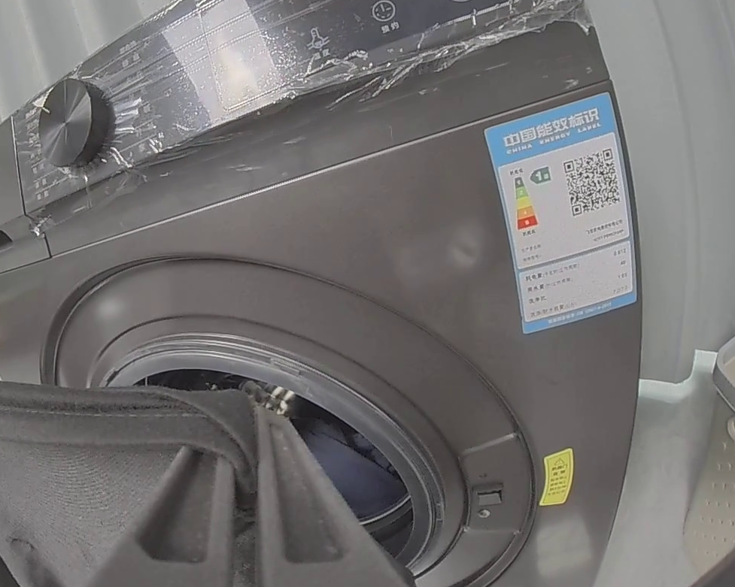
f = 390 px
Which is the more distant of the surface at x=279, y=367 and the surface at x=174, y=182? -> The surface at x=279, y=367
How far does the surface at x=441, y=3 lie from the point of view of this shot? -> Approximately 14.8 centimeters
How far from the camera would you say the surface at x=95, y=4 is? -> Approximately 56.1 centimeters
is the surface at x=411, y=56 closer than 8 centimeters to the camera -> No
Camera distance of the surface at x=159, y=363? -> Approximately 26.9 centimeters
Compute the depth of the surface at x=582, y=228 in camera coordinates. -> Approximately 19.5 centimeters
